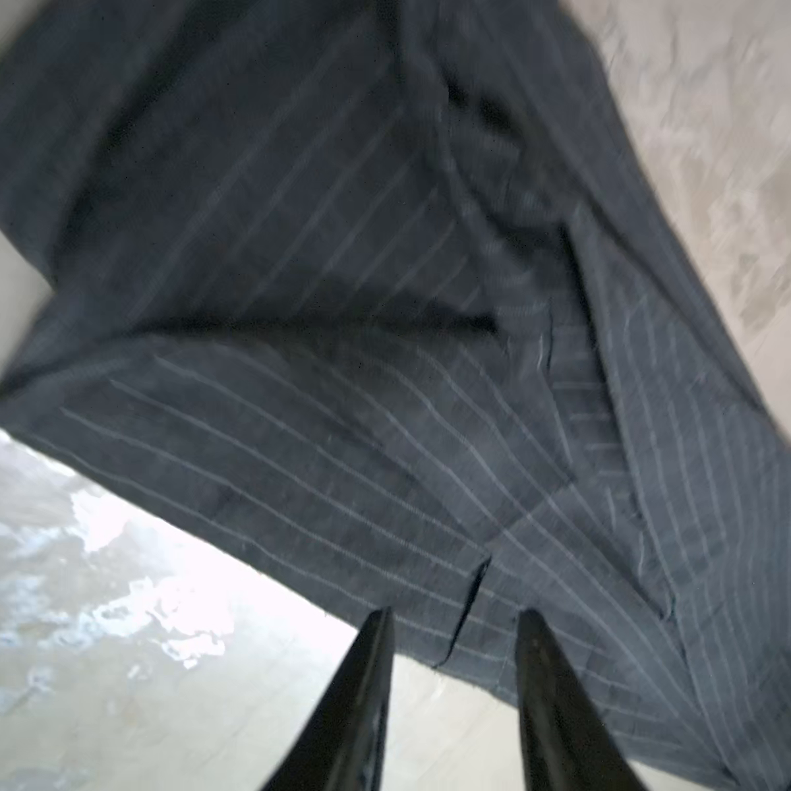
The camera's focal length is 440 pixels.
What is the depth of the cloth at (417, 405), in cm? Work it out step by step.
Physical size ~ 22.7 cm
Edges: (310, 599), (602, 72)
Size in the image = sqrt((602 - 310)**2 + (599 - 72)**2) = 602 px
Depth = focal length * physical size / size in the image = 440 * 22.7 / 602 = 16.6 cm
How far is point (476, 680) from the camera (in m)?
0.220
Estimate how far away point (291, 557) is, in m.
0.167
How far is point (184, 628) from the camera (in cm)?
16.3
